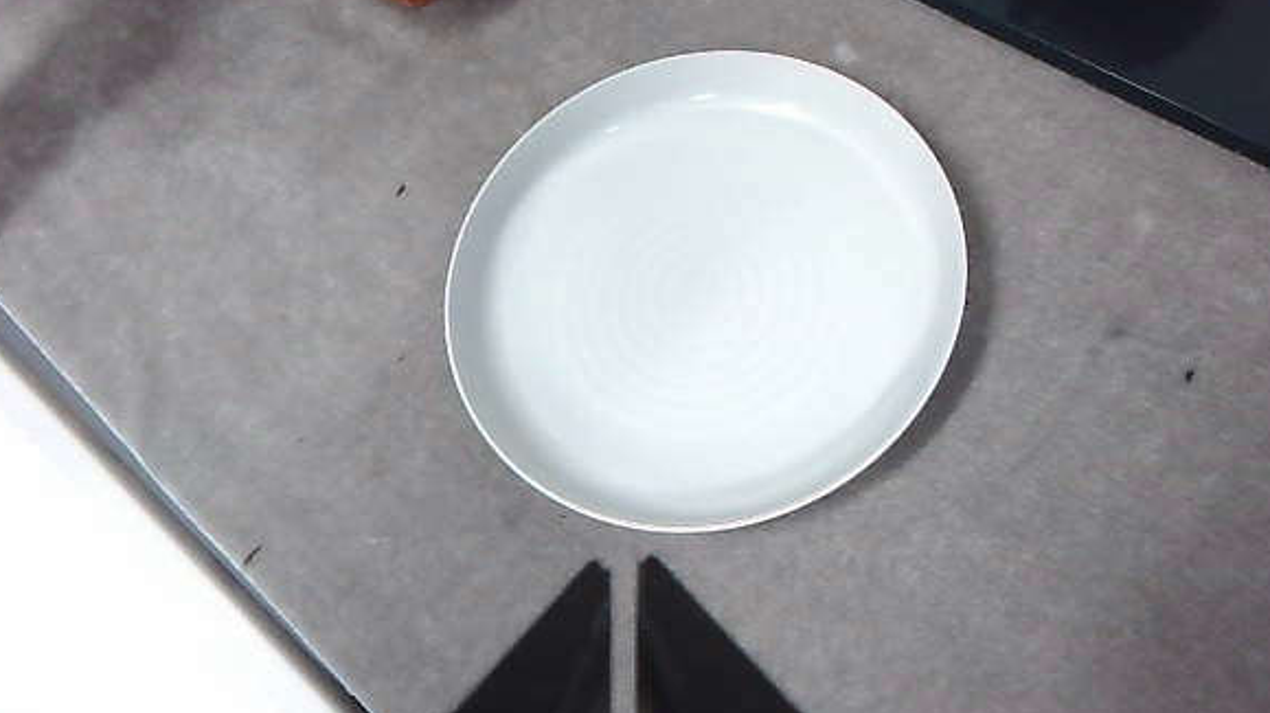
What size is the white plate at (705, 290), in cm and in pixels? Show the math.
Actual size ≈ 18.5 cm
Edges: (446, 291), (964, 291)
Apparent size = 964 − 446 = 518 px
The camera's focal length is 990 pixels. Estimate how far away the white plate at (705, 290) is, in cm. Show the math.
Distance from the camera = focal length × actual size ÷ apparent size = 990 × 18.5 ÷ 518 = 35.4 cm
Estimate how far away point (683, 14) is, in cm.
41.1
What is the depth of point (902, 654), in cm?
30.5
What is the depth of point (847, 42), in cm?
38.6
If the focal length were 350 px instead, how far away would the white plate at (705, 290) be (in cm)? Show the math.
Distance from the camera = focal length × actual size ÷ apparent size = 350 × 18.5 ÷ 518 = 12.5 cm
